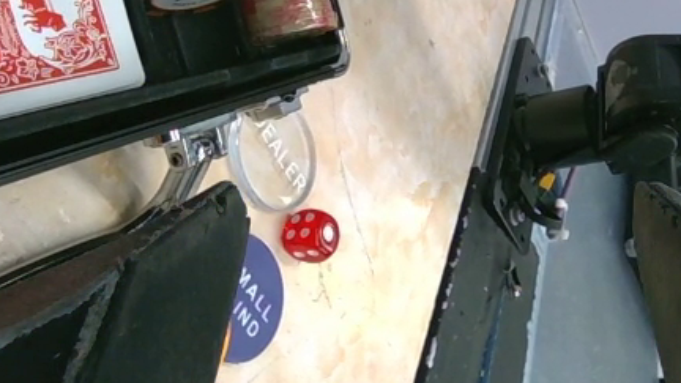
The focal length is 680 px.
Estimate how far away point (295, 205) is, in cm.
29.4
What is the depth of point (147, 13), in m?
0.21
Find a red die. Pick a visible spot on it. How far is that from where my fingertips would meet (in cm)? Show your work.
Where the fingertips would meet: at (438, 199), depth: about 14.9 cm
Red die: at (308, 227), depth: about 28.7 cm
Ahead = object depth - fingertip depth = 28.7 - 14.9 = 13.8 cm
Right of the fingertips: about -5.5 cm
Down from the fingertips: about 3.0 cm
Total distance = sqrt(ahead^2 + right^2 + down^2) = sqrt(13.8^2 + (-5.5)^2 + 3.0^2) = 15.2 cm
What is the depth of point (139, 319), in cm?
9.6
